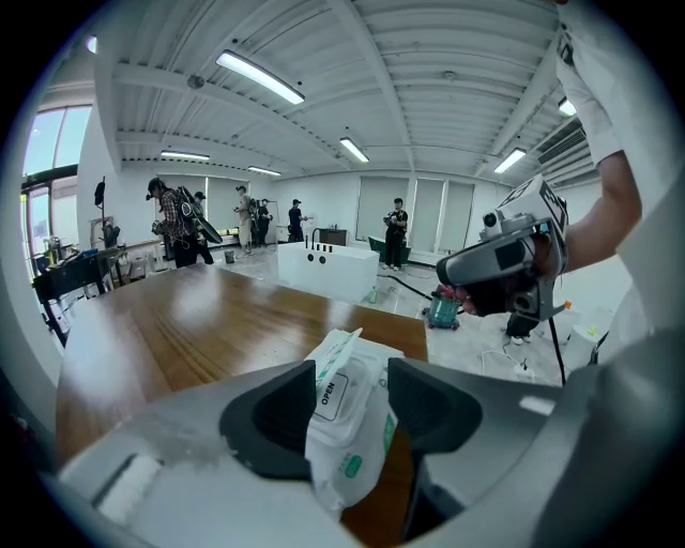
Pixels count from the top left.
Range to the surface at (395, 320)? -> 0.351 m
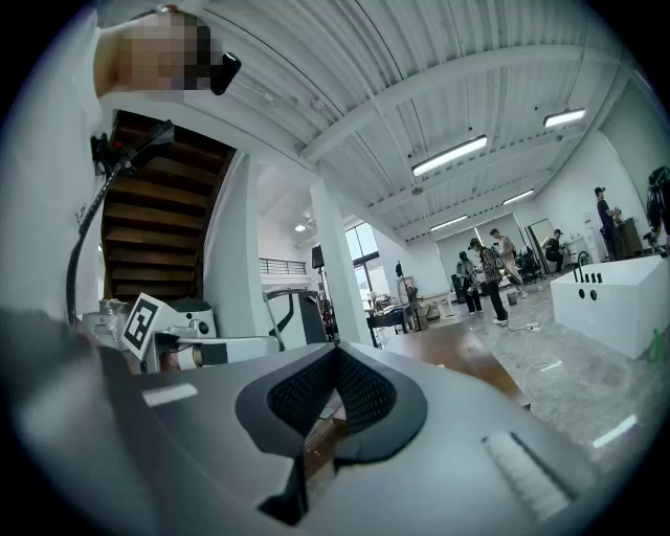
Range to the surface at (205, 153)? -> 1.089 m
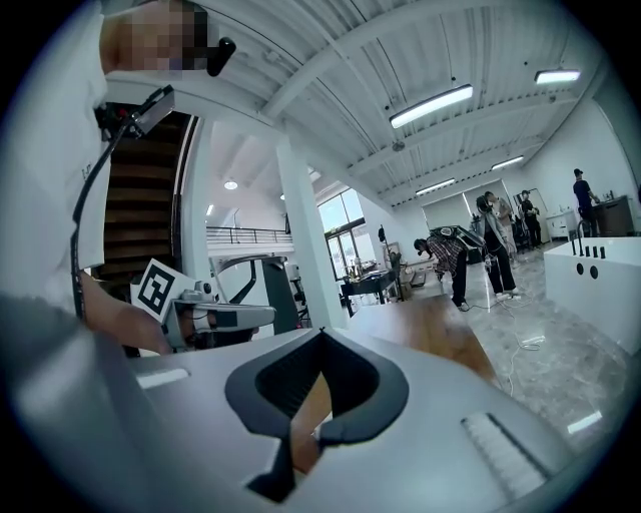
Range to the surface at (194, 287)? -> 0.193 m
